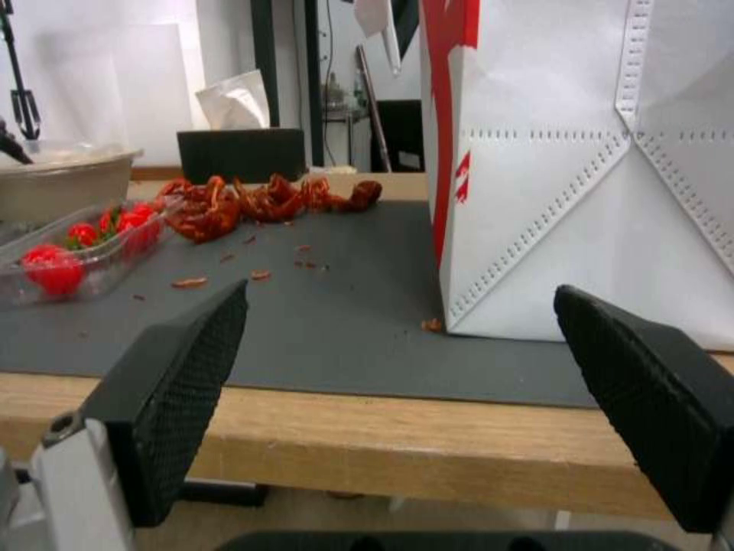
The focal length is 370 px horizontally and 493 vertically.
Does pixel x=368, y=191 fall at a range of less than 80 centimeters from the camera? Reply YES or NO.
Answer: YES
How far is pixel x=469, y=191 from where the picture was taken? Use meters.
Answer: Somewhere near 0.210 meters.
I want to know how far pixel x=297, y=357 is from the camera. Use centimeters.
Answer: About 21.4 centimeters.
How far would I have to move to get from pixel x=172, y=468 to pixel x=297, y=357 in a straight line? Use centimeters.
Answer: About 13.7 centimeters, straight-line.
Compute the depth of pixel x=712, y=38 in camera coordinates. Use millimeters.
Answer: I'd estimate 174 millimeters.
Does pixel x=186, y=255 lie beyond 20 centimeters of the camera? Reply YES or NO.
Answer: YES
